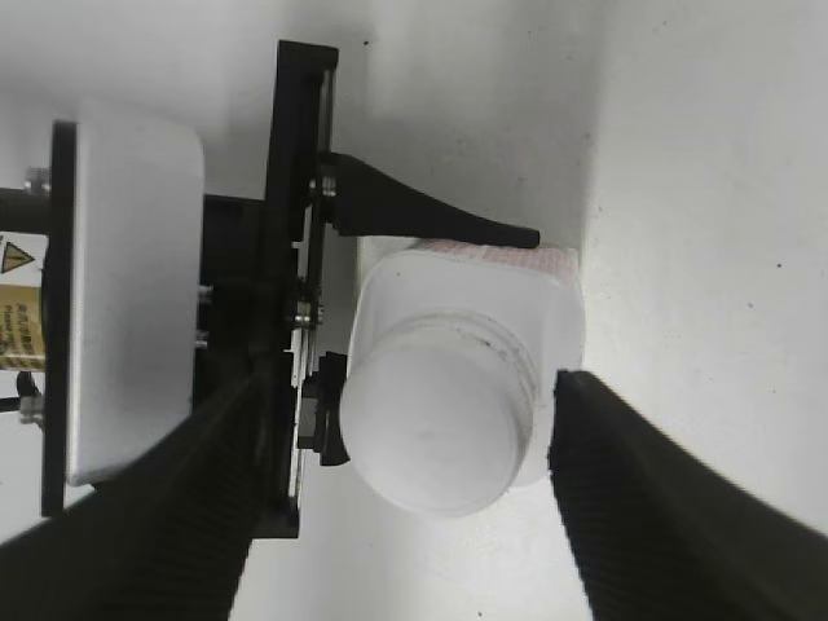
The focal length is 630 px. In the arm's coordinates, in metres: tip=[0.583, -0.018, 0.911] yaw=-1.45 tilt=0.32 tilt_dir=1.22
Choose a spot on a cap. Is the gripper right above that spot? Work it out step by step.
Cap: pixel (434, 419)
Where the gripper would land: (411, 420)
Gap right in the picture ≈ 0.004 m
Gap up in the picture ≈ 0.001 m
Picture right, in the arm's axes = (cos(yaw), sin(yaw)) = (cos(-1.45), sin(-1.45)) = (0.121, -0.993)
Picture up, in the arm's axes = (-sin(yaw), cos(yaw)) = (0.993, 0.121)
Move = gap right × picture right + gap up × picture up = 0.004 × (0.121, -0.993) + 0.001 × (0.993, 0.121) = (0.001, -0.004) m
Goal = tip + move = (0.583, -0.018) + (0.001, -0.004) = (0.584, -0.022) m
Distance to move = √(0.001² + (-0.004)²) = 0.004 m
Lined up (within 0.02 m)? 0.004 < 0.02, so yes
